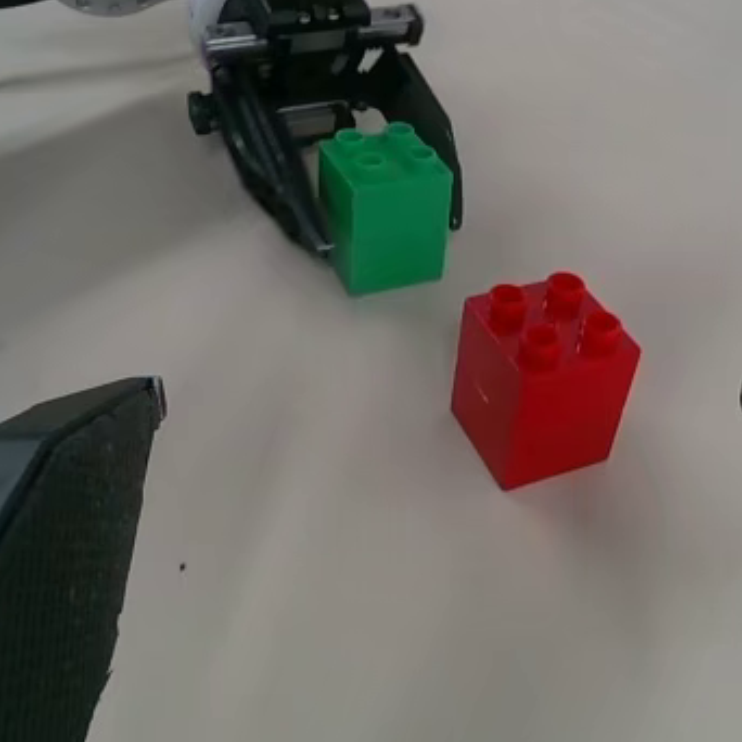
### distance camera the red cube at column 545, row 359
Approximately 187 mm.

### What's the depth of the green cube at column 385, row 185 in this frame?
Approximately 240 mm.

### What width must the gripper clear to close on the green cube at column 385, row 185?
Approximately 37 mm.

